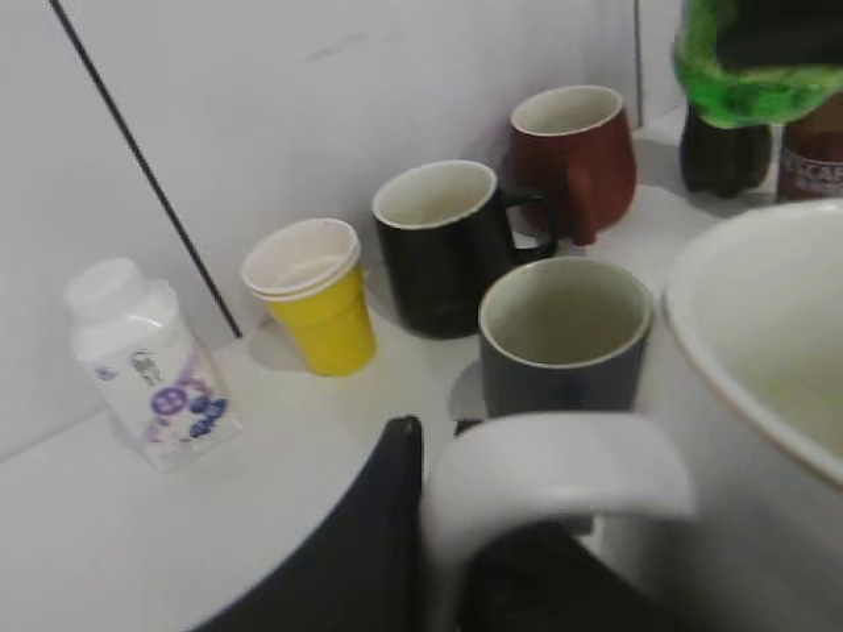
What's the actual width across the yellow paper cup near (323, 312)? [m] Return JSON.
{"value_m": 0.058}
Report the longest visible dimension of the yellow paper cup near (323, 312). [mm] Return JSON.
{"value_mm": 101}
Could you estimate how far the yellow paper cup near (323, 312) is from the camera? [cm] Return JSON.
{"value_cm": 38.3}
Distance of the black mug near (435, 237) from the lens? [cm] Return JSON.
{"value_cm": 38.4}
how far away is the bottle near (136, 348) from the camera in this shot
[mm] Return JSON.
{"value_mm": 345}
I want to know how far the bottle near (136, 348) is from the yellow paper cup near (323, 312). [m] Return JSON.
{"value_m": 0.102}
